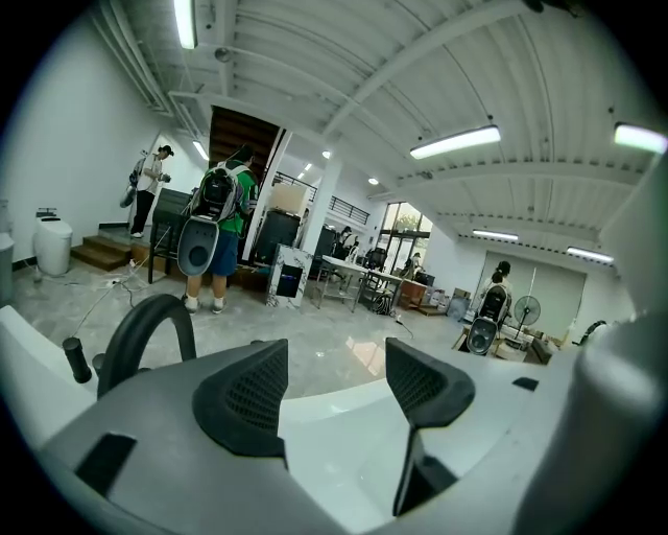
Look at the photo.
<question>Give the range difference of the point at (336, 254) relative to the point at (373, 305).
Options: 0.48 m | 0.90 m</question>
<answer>0.48 m</answer>
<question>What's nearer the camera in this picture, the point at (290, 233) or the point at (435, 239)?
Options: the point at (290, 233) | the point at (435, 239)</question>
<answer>the point at (290, 233)</answer>
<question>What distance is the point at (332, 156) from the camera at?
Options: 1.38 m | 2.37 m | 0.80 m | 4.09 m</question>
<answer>2.37 m</answer>
